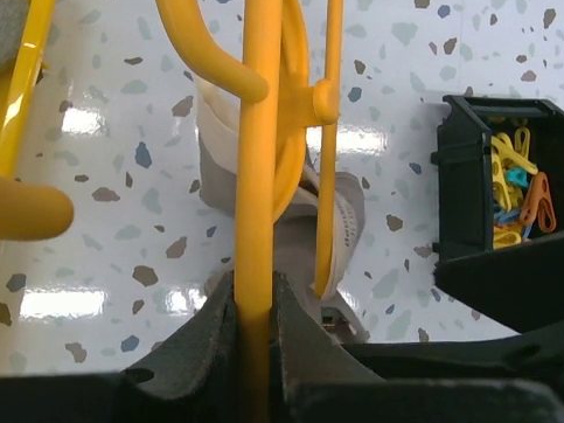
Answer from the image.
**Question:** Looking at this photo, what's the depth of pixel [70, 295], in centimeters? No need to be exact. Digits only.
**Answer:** 36

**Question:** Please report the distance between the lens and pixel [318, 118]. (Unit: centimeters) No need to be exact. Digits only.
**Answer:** 11

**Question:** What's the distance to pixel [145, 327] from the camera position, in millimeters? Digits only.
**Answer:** 381

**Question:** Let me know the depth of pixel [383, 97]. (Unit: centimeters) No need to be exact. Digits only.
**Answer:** 43

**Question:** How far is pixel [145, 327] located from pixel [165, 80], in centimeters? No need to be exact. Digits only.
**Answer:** 21

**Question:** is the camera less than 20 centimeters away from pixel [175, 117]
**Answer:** no

